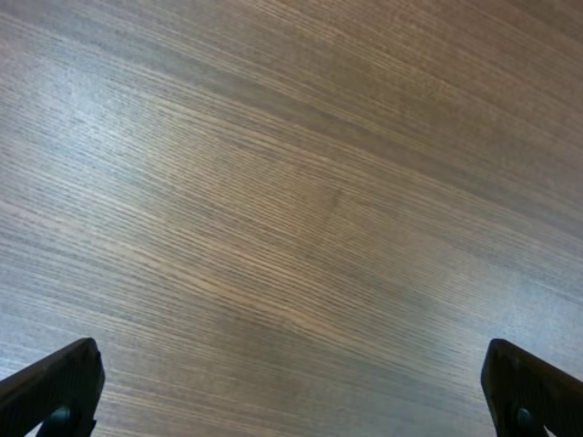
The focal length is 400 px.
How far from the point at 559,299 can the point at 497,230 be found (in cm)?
8.1

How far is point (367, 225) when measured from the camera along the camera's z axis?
0.897 feet

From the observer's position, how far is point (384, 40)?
0.876 feet

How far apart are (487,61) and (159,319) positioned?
0.290 m

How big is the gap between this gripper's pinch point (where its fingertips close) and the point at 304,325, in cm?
18.0

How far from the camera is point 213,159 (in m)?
0.252

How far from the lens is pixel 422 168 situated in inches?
10.94

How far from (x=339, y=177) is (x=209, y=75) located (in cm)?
10.6

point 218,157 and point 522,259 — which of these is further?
point 522,259

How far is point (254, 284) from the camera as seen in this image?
0.860ft

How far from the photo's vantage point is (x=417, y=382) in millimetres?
289

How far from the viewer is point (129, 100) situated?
0.790 ft

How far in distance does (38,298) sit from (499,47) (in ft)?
1.158

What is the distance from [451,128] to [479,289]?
0.399 feet

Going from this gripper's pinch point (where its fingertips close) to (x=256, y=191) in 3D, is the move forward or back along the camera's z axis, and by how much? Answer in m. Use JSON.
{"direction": "forward", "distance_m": 0.163}

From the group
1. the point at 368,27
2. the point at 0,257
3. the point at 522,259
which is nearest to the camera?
the point at 0,257

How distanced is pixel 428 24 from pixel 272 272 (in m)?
0.202

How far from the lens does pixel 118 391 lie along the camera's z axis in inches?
9.88

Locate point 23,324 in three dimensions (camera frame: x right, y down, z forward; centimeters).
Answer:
(-16.2, 6.4, 23.8)

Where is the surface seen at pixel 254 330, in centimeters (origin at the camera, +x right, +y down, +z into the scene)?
(-2.5, 7.5, 26.4)

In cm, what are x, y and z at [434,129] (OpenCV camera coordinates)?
(10.1, -6.3, 27.8)

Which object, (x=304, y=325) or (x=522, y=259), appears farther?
(x=522, y=259)

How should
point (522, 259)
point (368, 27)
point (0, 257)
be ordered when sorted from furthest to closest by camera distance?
point (522, 259), point (368, 27), point (0, 257)

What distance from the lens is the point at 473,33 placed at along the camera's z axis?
278 mm

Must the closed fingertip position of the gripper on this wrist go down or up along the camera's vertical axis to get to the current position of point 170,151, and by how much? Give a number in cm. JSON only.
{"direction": "up", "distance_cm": 7.6}

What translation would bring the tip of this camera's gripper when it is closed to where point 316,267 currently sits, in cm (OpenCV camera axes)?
(1.7, 0.0, 17.4)

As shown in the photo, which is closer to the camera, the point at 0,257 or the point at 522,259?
the point at 0,257
